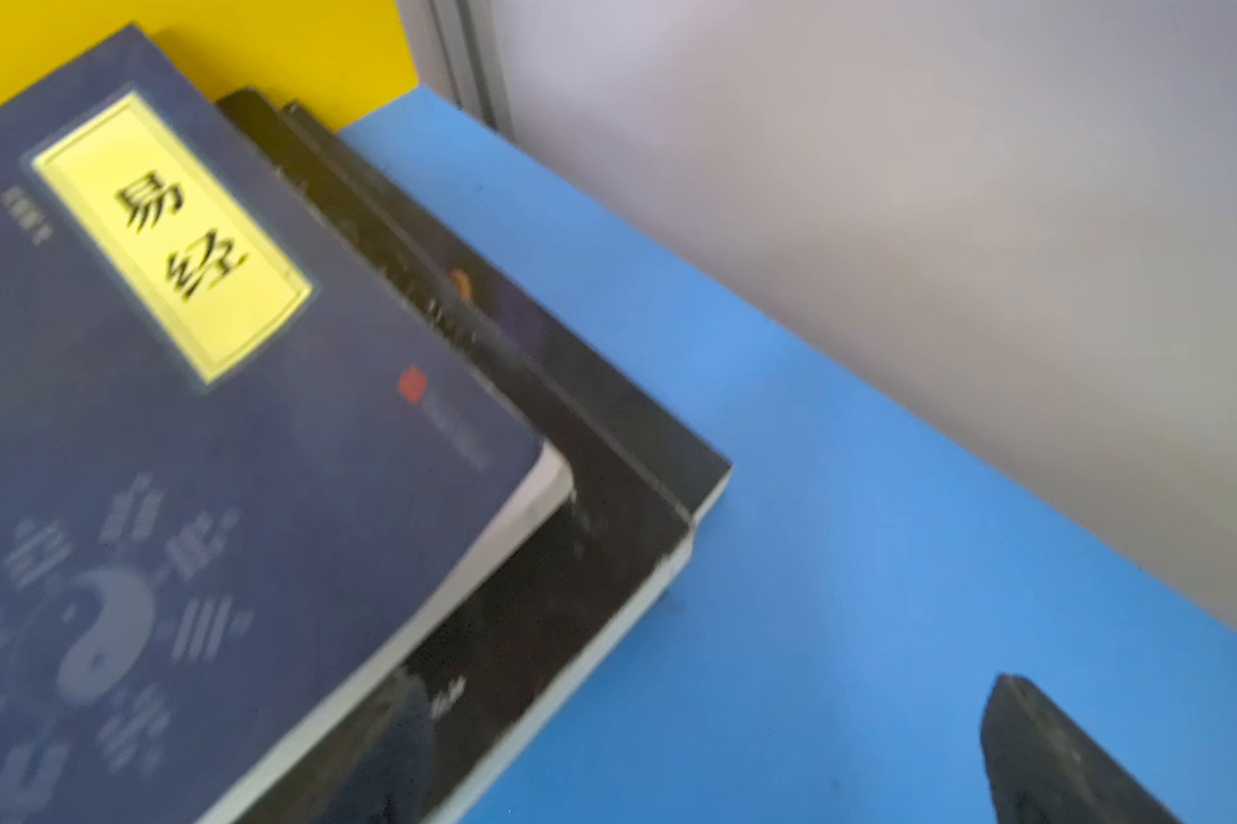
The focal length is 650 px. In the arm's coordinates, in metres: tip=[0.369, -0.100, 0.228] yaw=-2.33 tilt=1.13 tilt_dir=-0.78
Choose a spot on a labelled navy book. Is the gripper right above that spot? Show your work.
Labelled navy book: at (69, 489)
Spot straight below the gripper: (689, 777)
Error right in the picture ≈ -0.130 m
Error up in the picture ≈ 0.044 m
Picture right, in the arm's axes = (cos(yaw), sin(yaw)) = (cos(-2.33), sin(-2.33)) = (-0.688, -0.725)
Picture up, in the arm's axes = (-sin(yaw), cos(yaw)) = (0.725, -0.688)
Move = error right * picture right + error up * picture up = -0.130 * (-0.688, -0.725) + 0.044 * (0.725, -0.688) = (0.121, 0.064) m
Target = tip + move = (0.369, -0.100) + (0.121, 0.064) = (0.490, -0.036) m
Distance to move = sqrt(0.121^2 + 0.064^2) = 0.137 m
Lined up (within 0.02 m)? 0.137 >= 0.02, so no
